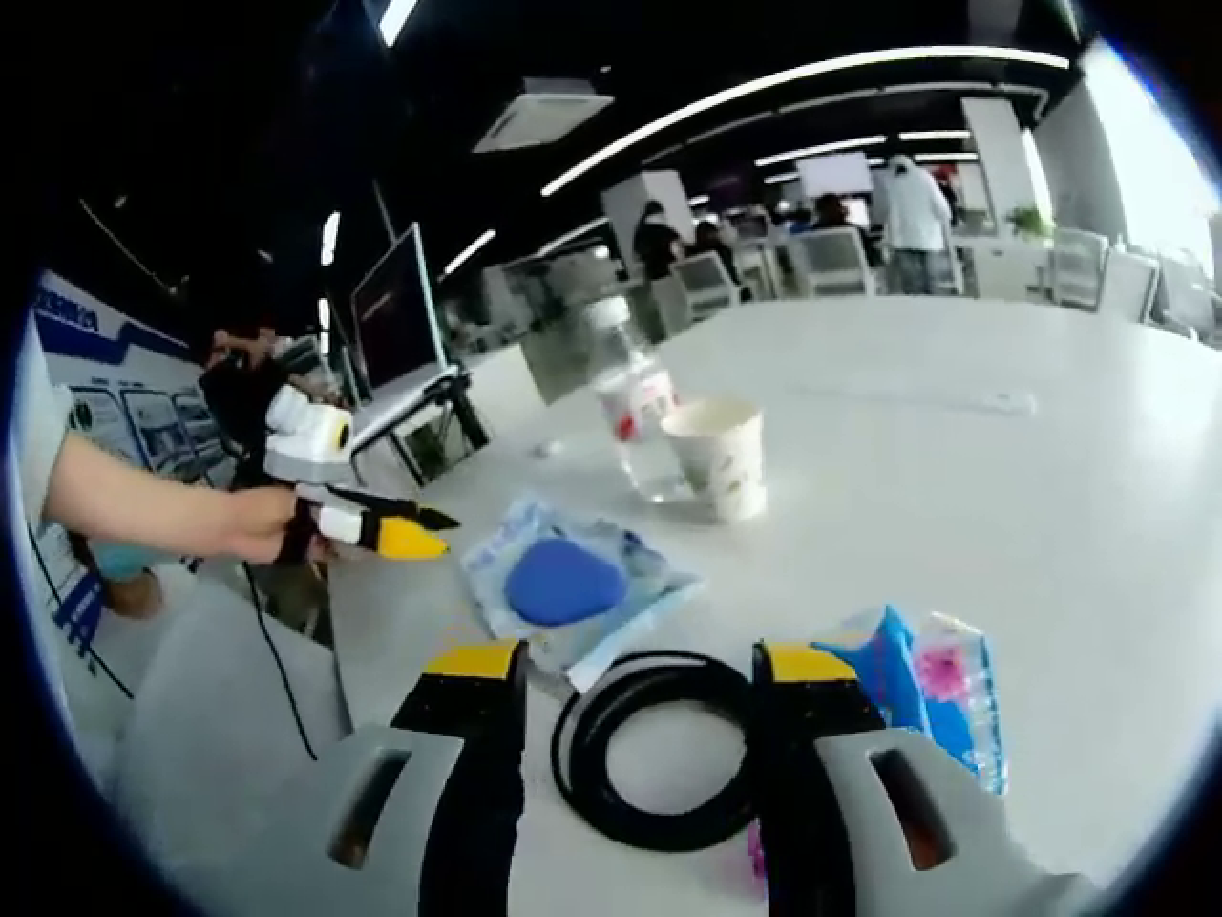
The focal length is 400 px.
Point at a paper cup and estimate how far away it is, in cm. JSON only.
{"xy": [722, 444], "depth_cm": 26.0}
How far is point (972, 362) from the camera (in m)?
0.38
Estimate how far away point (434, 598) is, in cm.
32.6
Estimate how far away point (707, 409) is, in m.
0.31
